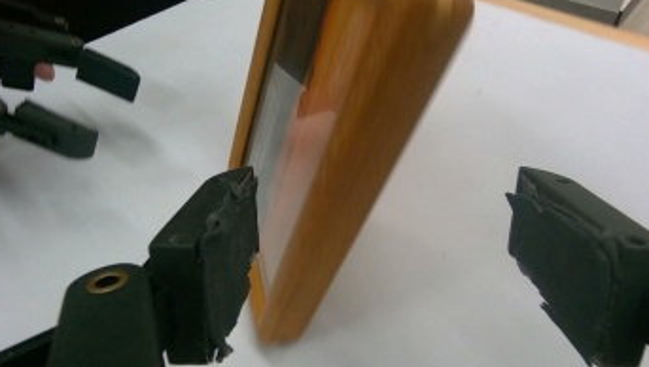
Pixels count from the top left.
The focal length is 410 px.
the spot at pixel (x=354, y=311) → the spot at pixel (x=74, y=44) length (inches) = 10
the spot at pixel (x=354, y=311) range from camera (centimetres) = 21
